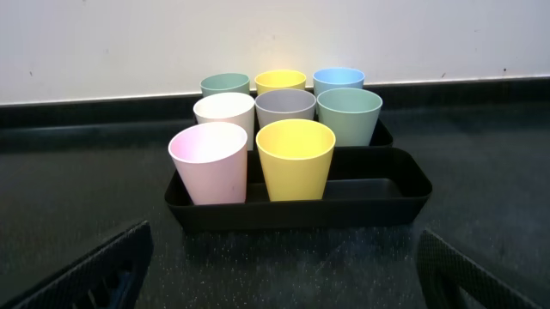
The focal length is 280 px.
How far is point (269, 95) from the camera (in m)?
0.372
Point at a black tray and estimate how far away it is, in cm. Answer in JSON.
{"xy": [379, 185], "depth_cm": 33.0}
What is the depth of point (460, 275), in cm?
7.4
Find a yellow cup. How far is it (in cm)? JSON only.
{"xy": [295, 141], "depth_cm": 30.3}
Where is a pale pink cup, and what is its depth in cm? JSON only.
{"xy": [207, 147], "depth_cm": 30.3}
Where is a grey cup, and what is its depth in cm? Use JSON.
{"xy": [284, 104], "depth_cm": 37.7}
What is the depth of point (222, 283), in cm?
23.9
